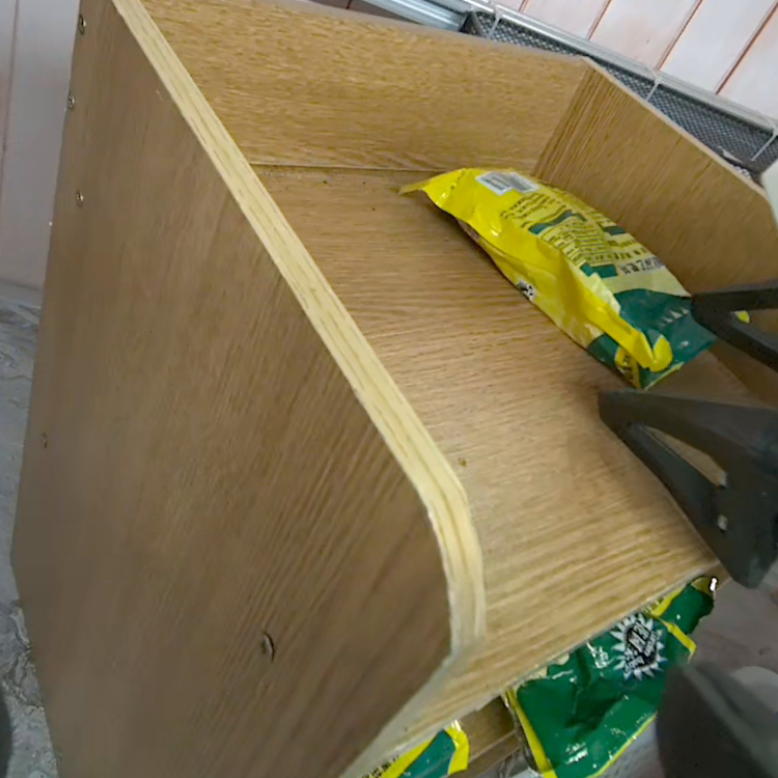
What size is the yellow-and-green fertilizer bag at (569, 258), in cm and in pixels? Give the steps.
True span ≈ 12.9 cm
Opposite edges: (464, 168), (687, 361)
Apparent span = √((687 - 464)² + (361 - 168)²) = 295 px
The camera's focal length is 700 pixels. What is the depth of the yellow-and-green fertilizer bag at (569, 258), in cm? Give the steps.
Distance = focal length · true span / apparent span = 700 · 12.9 / 295 = 30.6 cm
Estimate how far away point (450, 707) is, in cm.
18.4
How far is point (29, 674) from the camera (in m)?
0.45
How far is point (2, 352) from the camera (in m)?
0.62
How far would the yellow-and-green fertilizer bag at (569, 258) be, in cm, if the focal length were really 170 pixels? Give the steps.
Distance = focal length · true span / apparent span = 170 · 12.9 / 295 = 7.4 cm
